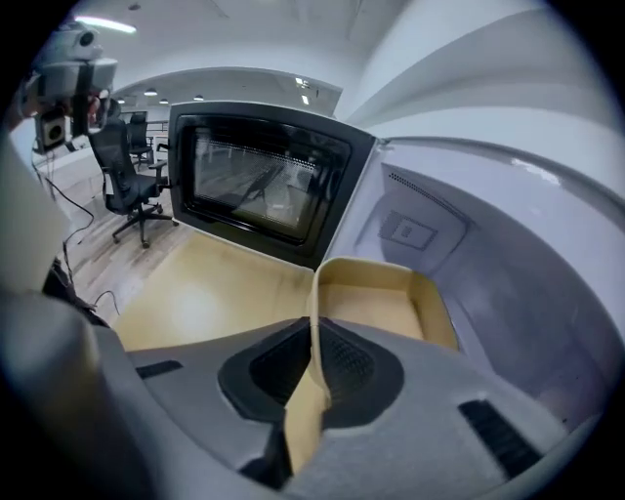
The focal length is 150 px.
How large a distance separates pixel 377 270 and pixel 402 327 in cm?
7.6

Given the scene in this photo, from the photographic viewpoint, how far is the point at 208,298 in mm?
186

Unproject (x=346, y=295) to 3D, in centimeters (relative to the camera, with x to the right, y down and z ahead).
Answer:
(3.4, 5.1, 14.8)

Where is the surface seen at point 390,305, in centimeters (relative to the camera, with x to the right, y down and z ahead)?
(8.6, 6.5, 14.8)

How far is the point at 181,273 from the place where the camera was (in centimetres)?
19.5

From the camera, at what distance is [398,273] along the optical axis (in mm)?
146

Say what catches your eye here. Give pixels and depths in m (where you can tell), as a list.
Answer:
- pale yellow food container (385,308): 0.146 m
- black-framed door (259,182): 0.219 m
- open microwave (479,244)

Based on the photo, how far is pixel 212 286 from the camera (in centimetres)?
20.3

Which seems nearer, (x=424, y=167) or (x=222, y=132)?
(x=424, y=167)

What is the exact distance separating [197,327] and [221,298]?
2.15 inches

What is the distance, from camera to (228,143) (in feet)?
0.59

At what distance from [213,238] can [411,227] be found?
0.41 metres

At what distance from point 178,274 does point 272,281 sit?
6.47 inches

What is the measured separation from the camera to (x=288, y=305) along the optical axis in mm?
224

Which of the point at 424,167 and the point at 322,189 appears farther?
the point at 322,189

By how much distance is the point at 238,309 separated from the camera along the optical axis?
0.19 m

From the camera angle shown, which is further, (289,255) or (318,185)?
(289,255)

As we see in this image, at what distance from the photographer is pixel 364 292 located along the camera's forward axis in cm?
15.1
